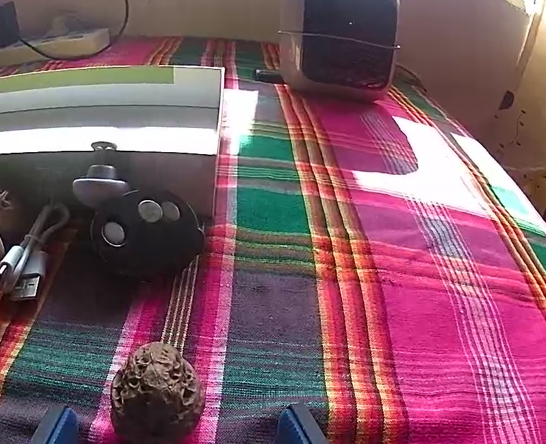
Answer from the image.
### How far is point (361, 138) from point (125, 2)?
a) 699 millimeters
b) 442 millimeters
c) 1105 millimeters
b)

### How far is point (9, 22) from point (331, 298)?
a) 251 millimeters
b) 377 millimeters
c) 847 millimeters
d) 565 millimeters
d)

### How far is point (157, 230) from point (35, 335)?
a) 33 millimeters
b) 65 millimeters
b)

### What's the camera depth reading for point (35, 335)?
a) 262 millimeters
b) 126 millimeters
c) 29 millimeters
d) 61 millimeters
b)

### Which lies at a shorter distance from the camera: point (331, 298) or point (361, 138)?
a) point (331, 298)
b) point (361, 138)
a)

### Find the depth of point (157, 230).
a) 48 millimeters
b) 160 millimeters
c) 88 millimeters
b)

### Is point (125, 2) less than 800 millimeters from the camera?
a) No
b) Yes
b)

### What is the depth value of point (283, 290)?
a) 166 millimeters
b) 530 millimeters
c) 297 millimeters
a)

